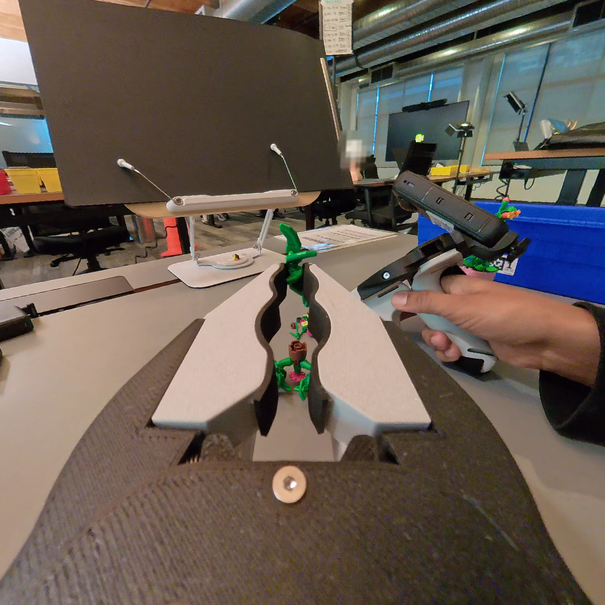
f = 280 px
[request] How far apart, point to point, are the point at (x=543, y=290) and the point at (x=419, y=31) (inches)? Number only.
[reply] 243.5
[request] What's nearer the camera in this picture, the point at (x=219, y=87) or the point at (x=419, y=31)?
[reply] point at (x=219, y=87)
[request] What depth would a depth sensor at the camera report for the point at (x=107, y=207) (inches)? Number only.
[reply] 59.6
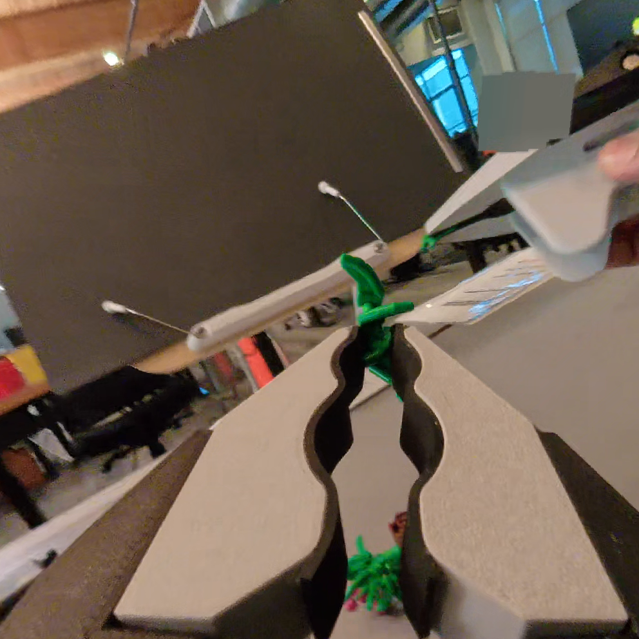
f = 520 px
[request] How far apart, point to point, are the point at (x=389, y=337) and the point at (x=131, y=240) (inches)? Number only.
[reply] 17.4
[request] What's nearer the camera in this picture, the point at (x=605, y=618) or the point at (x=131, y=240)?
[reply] point at (x=605, y=618)
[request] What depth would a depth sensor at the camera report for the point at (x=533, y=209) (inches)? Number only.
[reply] 8.4
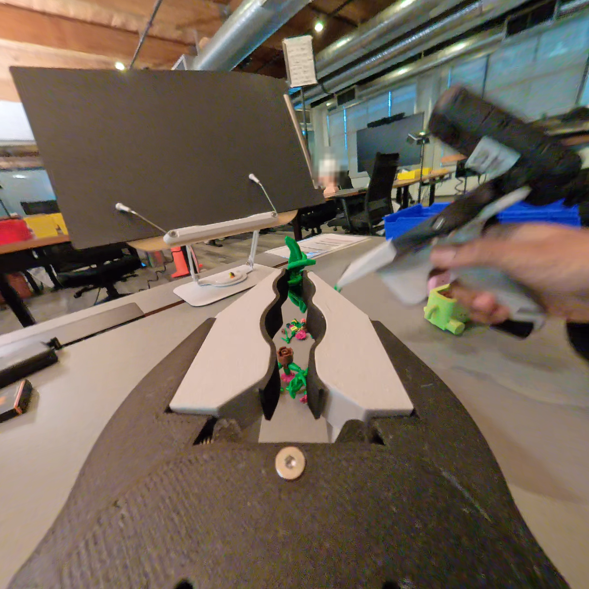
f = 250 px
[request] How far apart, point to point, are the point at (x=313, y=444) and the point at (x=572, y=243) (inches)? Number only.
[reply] 9.0
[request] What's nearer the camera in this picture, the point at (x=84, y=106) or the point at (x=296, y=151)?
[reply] point at (x=84, y=106)
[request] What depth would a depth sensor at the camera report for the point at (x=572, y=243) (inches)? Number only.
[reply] 6.6
